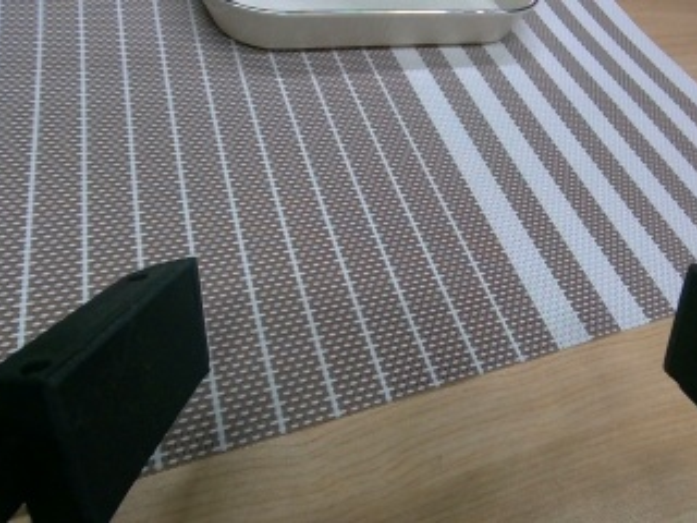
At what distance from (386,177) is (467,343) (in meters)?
0.062

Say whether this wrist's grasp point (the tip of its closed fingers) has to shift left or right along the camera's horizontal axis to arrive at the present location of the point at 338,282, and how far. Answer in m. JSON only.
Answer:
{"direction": "left", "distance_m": 0.023}

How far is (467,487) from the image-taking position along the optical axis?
104mm

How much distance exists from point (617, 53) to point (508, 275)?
0.534 ft

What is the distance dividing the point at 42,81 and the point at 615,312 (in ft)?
0.644

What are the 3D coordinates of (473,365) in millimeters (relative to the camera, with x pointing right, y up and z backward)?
(33, -27, -121)

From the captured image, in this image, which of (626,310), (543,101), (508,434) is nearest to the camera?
(508,434)

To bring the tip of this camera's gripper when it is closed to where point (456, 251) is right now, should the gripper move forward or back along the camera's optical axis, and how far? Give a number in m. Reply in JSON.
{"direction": "forward", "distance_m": 0.029}

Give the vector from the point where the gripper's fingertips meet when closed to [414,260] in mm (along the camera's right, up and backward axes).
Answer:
(0, 8, -26)

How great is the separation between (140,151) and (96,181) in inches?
0.64

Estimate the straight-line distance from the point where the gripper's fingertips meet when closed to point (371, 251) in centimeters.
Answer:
3.1

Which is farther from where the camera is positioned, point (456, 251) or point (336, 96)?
point (336, 96)

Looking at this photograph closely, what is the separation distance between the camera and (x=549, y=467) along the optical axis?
0.108m

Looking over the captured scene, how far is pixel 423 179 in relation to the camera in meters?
0.157

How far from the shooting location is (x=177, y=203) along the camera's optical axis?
0.141 m

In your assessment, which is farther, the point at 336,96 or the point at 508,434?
the point at 336,96

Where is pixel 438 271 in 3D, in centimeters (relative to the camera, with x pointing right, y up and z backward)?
(2.7, -0.3, -13.7)

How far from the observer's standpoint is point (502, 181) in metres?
0.161

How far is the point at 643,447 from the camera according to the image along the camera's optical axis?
0.369 ft

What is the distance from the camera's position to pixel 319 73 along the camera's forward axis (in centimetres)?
18.4

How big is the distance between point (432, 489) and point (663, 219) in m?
0.129

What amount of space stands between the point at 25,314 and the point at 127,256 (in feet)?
0.084

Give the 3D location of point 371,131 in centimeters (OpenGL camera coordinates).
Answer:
(0.8, 4.6, -16.8)

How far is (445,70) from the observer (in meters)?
0.195

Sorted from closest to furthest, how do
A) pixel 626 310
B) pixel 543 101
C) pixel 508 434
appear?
1. pixel 508 434
2. pixel 626 310
3. pixel 543 101

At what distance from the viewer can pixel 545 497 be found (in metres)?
0.104

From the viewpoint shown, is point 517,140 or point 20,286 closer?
point 20,286
